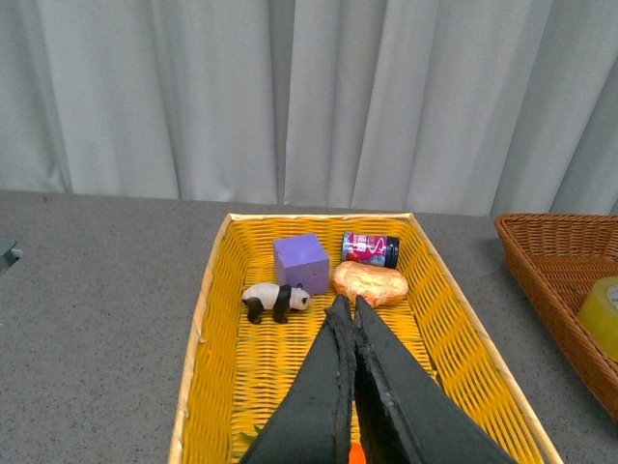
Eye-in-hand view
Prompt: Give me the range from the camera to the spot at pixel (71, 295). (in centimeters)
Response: 49.3 centimeters

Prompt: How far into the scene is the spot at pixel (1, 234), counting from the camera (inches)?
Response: 23.7 inches

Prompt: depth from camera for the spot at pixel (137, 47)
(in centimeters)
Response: 57.5 centimeters

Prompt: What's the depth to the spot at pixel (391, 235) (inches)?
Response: 22.8 inches

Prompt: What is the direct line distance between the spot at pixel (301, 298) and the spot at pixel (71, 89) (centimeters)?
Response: 51.0 centimeters

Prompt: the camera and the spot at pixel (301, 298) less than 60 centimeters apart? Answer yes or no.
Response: yes

